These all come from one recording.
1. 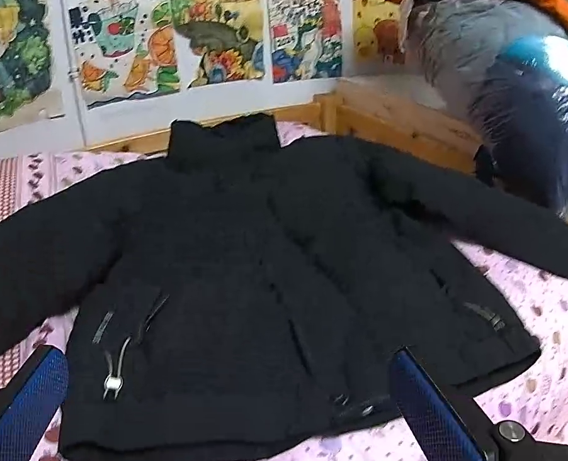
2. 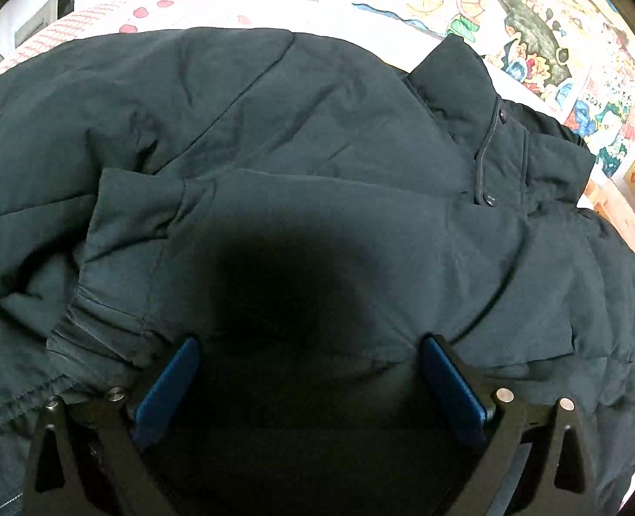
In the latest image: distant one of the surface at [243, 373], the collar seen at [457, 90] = collar seen at [457, 90]
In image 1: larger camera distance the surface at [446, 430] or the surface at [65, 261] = surface at [65, 261]
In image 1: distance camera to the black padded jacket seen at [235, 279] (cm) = 40.5
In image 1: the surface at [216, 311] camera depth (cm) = 34.3
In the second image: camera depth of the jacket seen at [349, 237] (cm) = 11.3
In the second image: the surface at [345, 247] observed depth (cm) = 11.2
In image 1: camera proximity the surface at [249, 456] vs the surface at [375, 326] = surface at [249, 456]
